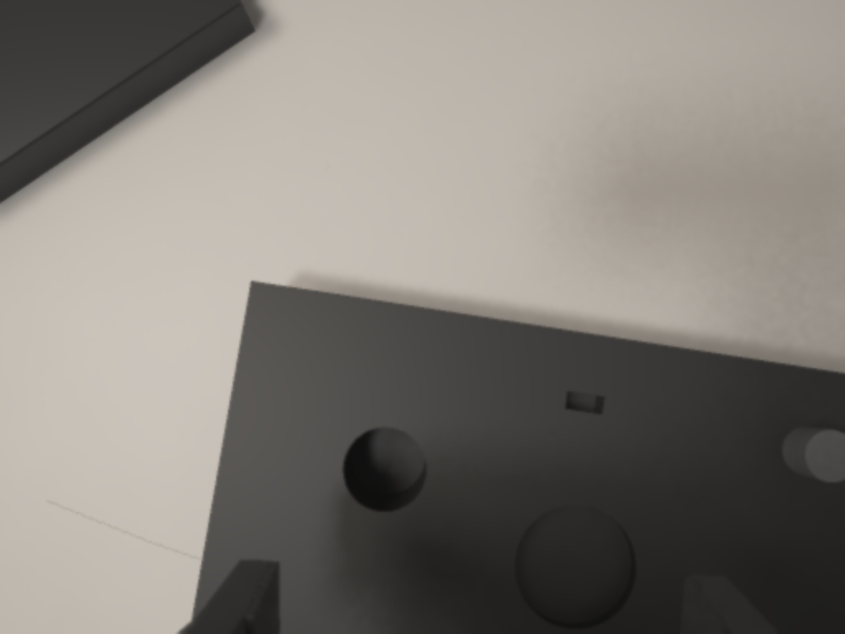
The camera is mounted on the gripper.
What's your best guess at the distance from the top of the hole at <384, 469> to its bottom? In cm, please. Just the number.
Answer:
3.0
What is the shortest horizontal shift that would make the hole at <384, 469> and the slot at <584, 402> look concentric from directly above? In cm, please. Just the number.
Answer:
6.3
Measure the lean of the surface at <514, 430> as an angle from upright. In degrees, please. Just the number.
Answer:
90
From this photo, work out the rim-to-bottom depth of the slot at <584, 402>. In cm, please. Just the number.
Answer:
1.0
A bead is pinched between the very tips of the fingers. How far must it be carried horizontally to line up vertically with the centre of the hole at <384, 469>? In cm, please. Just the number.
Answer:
3.0
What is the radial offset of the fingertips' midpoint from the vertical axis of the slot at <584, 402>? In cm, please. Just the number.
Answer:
5.4
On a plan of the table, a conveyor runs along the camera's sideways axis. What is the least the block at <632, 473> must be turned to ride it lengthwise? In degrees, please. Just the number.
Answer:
9
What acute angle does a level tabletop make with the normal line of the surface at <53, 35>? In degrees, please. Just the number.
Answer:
90
